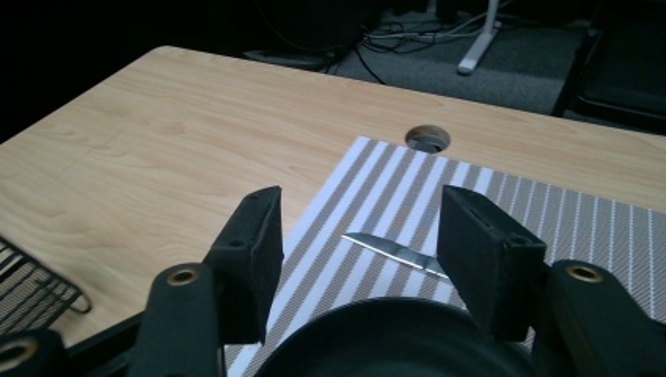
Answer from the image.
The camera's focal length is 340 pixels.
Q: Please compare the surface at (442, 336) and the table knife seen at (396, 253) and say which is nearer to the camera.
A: The surface at (442, 336), by the look of it.
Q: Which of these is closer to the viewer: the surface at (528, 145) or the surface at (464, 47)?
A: The surface at (528, 145), by the look of it.
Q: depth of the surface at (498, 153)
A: Around 35.6 centimeters.
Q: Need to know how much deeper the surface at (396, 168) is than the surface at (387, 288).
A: My estimate is 8.5 centimeters.
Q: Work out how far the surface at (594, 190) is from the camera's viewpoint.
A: 31.1 centimeters or so.
